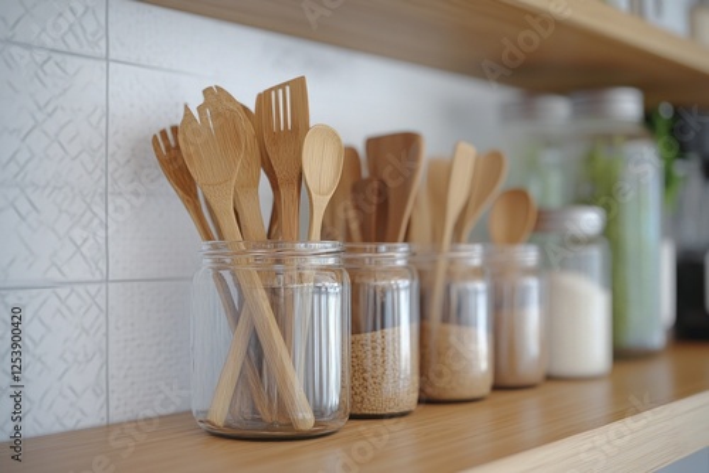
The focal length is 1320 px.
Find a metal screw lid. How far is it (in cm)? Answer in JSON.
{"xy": [609, 104], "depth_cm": 150.5}
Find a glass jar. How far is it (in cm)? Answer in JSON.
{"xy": [626, 210], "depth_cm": 152.9}
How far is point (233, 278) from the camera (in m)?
1.096
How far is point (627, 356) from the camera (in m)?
1.544
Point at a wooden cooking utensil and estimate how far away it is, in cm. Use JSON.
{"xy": [219, 191], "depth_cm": 109.6}
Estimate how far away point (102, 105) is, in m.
1.154
